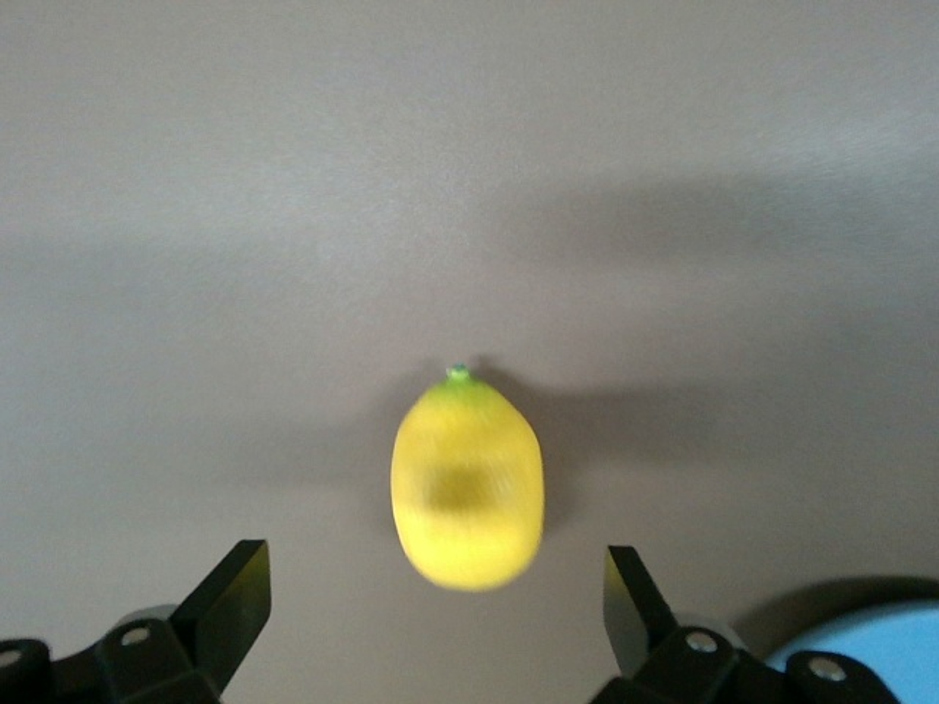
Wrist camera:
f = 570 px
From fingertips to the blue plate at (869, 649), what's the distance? Approximately 21.9 cm
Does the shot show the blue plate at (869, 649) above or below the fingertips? Below
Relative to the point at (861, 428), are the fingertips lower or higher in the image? Lower
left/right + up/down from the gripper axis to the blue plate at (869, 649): 18.8 cm to the right, 7.6 cm down
